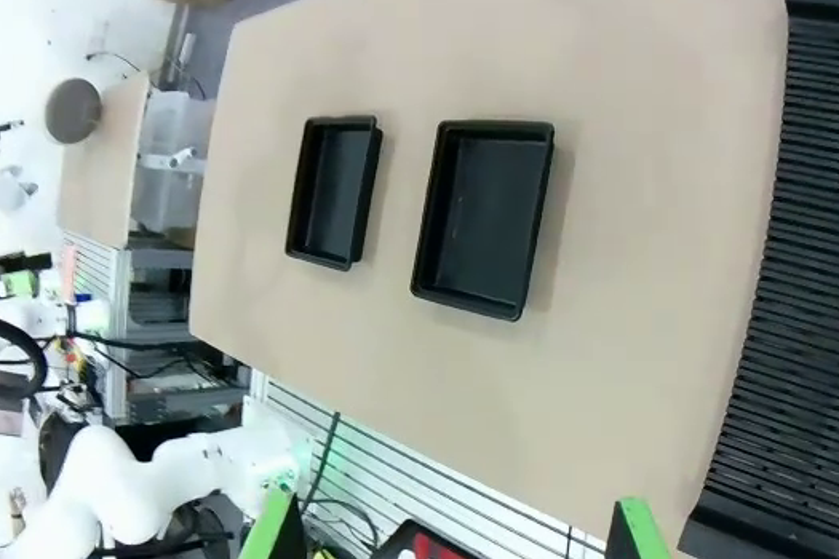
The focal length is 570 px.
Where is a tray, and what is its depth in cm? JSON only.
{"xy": [491, 166], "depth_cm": 57.1}
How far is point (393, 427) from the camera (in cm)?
68.5
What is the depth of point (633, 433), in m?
0.493
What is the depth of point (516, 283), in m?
0.561
